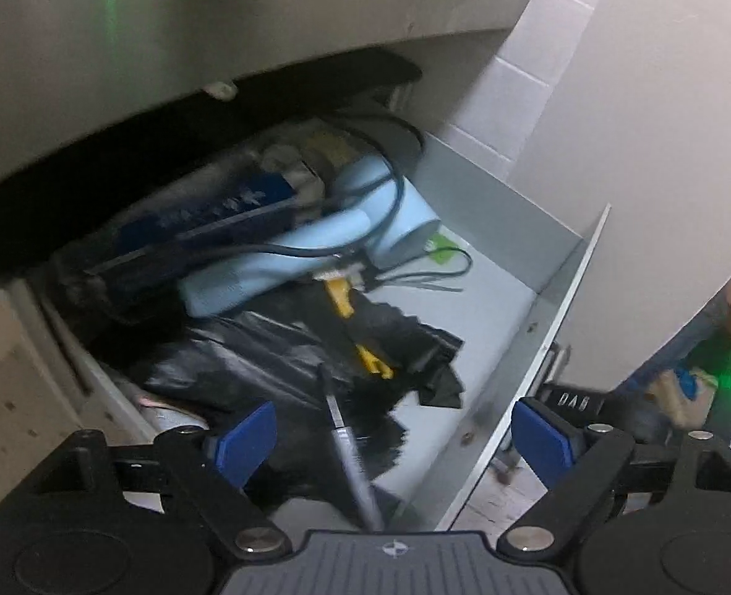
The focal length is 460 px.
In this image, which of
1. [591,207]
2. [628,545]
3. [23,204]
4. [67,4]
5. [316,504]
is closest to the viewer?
[628,545]

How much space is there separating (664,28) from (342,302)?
38.4 centimetres

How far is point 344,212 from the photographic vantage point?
0.403 meters

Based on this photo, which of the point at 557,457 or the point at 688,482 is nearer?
the point at 688,482

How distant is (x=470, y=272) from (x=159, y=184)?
0.336 metres

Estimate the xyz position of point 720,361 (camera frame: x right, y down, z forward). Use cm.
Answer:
(108.0, 19.9, 109.4)

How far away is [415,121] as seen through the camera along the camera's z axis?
0.507 meters

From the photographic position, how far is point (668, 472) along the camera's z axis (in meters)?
0.079

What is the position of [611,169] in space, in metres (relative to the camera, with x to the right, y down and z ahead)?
(0.245, -0.129, 0.404)

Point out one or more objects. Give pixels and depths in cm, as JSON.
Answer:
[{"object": "drawer", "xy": [496, 237], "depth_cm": 48.9}]

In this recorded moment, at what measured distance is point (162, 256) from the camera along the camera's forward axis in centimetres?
31.5

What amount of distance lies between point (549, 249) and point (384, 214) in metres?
0.188

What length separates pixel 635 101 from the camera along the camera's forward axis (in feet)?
1.153

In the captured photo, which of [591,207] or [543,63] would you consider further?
[591,207]

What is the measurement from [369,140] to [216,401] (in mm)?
268

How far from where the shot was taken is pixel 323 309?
373 mm

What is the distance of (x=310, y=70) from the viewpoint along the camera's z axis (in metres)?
0.373

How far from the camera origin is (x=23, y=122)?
8.9 cm
